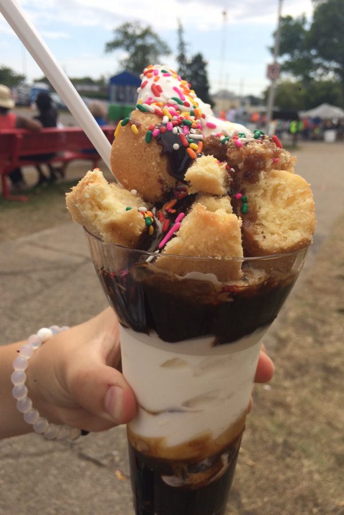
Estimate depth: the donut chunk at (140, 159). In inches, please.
~11.3 in

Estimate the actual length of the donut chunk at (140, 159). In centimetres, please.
~4.1 cm

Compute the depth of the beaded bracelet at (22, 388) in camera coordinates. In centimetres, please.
~36.6 cm

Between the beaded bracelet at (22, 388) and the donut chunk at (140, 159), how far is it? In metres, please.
~0.158 m

